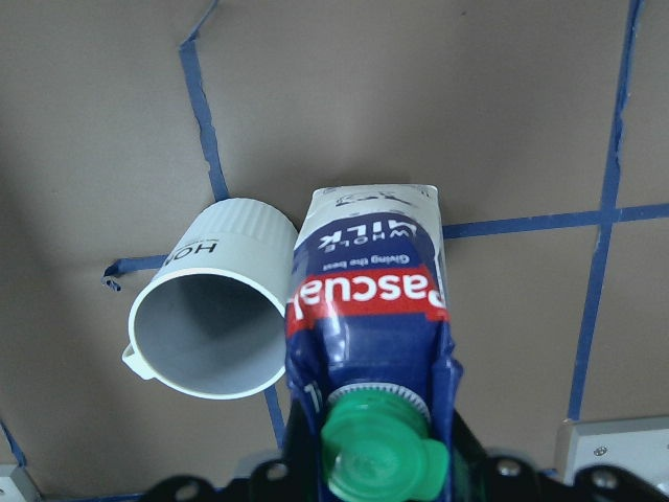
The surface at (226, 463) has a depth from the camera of 17.0 inches.
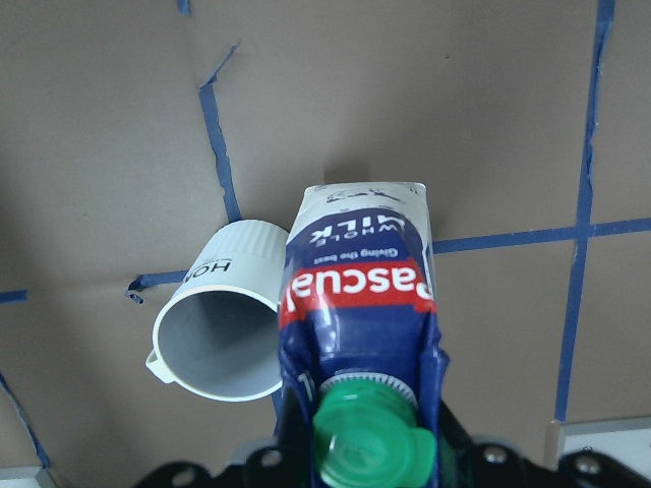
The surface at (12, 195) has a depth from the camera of 13.2 inches.
